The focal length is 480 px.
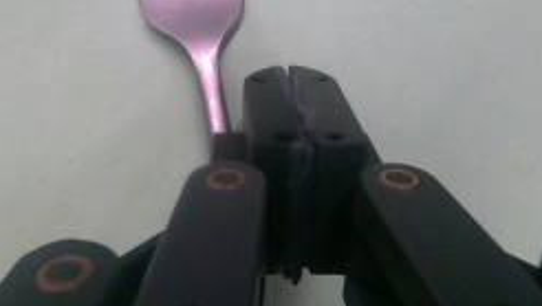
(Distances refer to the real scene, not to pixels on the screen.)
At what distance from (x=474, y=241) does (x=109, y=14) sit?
87 millimetres

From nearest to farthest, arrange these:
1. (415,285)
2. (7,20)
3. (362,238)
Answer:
(415,285) → (362,238) → (7,20)

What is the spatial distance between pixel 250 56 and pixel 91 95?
3.7 cm

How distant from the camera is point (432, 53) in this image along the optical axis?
12.0 centimetres

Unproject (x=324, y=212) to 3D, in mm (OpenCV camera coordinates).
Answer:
(9, 11, 85)

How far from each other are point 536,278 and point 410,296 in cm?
1.8

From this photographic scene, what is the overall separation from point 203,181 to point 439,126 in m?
0.068

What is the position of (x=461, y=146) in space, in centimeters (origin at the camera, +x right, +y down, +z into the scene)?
(4.7, -0.2, 12.0)

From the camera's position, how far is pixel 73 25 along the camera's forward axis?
104 millimetres

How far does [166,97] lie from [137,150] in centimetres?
1.3

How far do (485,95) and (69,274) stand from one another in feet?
0.345

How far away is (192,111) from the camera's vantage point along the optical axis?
108 mm

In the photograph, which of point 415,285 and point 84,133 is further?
point 84,133

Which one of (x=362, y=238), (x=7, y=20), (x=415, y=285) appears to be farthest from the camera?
(x=7, y=20)

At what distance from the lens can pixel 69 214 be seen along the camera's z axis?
0.102m

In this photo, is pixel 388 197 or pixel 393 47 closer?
pixel 388 197

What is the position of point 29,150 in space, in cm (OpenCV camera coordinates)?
(-5.2, 0.0, 10.1)

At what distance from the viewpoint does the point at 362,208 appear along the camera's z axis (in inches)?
3.07

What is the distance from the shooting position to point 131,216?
0.342 feet

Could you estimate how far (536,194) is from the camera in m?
0.124

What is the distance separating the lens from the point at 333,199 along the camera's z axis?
0.278 feet

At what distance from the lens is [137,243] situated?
0.104 metres
